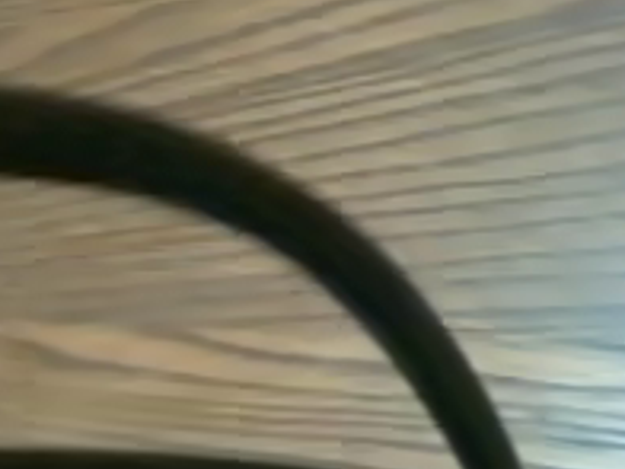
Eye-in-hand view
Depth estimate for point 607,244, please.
~29.4 centimeters
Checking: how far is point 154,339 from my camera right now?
~34.4 centimeters
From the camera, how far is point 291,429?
~31.7 centimeters
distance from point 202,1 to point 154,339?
~12.3 centimeters
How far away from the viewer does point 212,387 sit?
~33.2 centimeters
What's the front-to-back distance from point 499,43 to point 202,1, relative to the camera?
~5.0 centimeters
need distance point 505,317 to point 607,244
~3.4 centimeters
